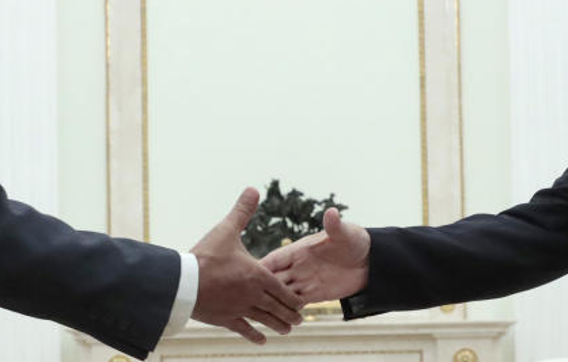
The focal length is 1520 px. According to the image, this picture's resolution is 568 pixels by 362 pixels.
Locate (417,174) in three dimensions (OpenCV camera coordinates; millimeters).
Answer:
(748, -38, 8509)

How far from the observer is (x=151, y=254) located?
245cm

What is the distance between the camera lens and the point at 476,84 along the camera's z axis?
8535mm

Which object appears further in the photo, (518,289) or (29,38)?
(29,38)

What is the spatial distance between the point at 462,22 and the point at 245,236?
1.78 meters

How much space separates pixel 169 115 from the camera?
8526 mm

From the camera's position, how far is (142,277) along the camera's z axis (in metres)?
2.41

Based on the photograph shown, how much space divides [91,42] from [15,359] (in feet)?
5.93

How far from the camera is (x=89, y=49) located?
28.0ft

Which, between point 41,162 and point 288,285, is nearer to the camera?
point 288,285

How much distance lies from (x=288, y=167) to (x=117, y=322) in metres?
6.18

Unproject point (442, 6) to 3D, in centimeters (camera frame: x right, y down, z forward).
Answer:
(89, -99, 852)

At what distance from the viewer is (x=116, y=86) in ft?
27.8

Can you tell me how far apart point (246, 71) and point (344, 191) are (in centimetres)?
88

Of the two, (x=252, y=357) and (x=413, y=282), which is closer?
(x=413, y=282)

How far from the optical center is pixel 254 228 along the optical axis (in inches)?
312

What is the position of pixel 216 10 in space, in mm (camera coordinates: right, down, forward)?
(-382, -972, 8601)

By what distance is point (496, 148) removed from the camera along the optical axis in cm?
852

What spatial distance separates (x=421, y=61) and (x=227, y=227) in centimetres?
591

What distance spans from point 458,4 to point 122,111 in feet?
6.49

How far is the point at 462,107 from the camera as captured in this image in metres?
8.53
